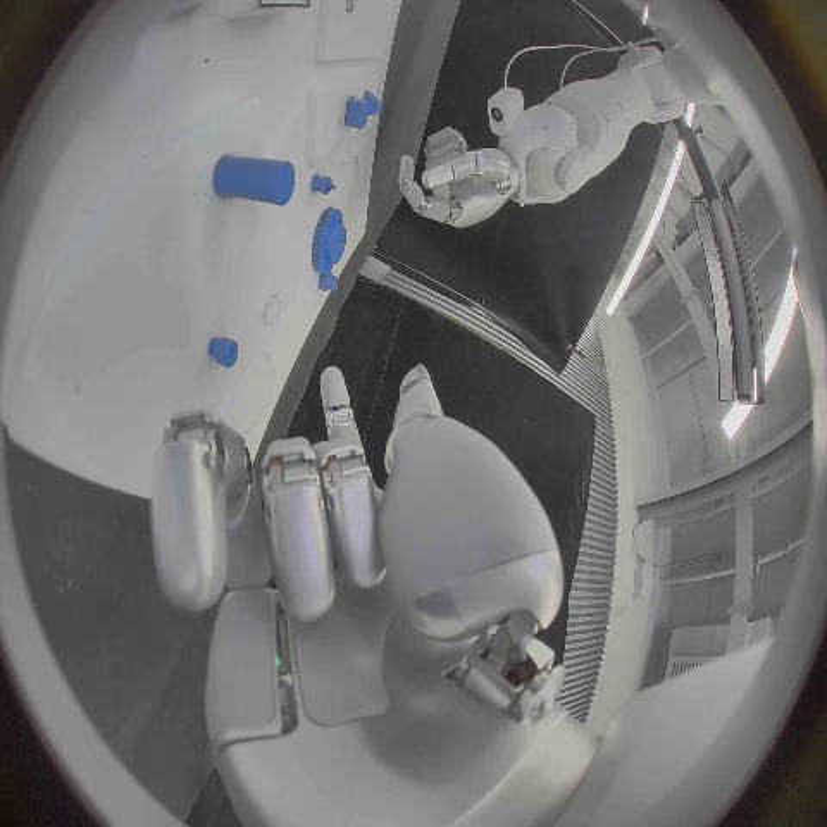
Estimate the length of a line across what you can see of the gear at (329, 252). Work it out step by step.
Actual size ≈ 7.7 cm
Opposite edges: (329, 209), (329, 290)
Size in the image = 290 - 209 = 81 px
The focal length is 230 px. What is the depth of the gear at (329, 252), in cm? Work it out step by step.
Distance = focal length * actual size / size in the image = 230 * 7.7 / 81 = 21.9 cm
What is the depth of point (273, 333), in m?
0.195
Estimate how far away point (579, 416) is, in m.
1.070
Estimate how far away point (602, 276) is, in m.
0.732
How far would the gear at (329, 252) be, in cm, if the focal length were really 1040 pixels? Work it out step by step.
Distance = focal length * actual size / size in the image = 1040 * 7.7 / 81 = 98.9 cm
